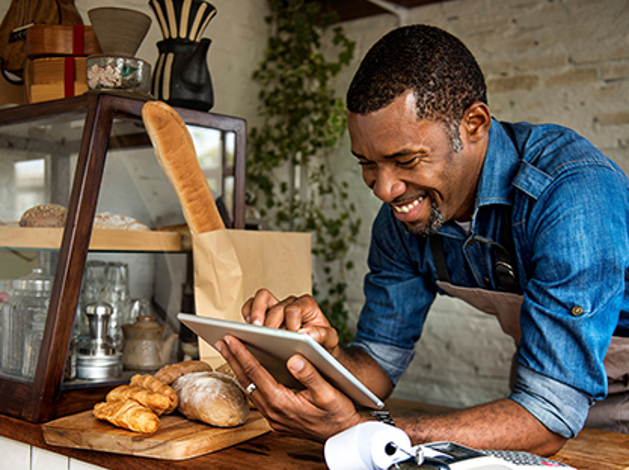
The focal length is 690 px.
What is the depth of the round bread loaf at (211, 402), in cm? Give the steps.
Edge pixels: (171, 385), (250, 408)
Real size: about 14.3 cm
Size in pixels = sqrt((250 - 171)^2 + (408 - 385)^2) = 82 px
Depth = focal length * real size / size in pixels = 690 * 14.3 / 82 = 120.3 cm
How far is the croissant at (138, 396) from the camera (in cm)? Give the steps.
Edge pixels: (109, 392), (174, 409)
Real size: about 11.7 cm
Size in pixels = sqrt((174 - 109)^2 + (409 - 392)^2) = 67 px
Depth = focal length * real size / size in pixels = 690 * 11.7 / 67 = 120.5 cm
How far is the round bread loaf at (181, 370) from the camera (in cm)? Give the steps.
Edge pixels: (157, 378), (206, 362)
Real size: about 10.2 cm
Size in pixels = sqrt((206 - 157)^2 + (378 - 362)^2) = 52 px
Depth = focal length * real size / size in pixels = 690 * 10.2 / 52 = 135.3 cm
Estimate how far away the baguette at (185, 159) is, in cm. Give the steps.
Edge pixels: (156, 100), (206, 232)
Real size: about 29.1 cm
Size in pixels = sqrt((206 - 156)^2 + (232 - 100)^2) = 141 px
Depth = focal length * real size / size in pixels = 690 * 29.1 / 141 = 142.4 cm
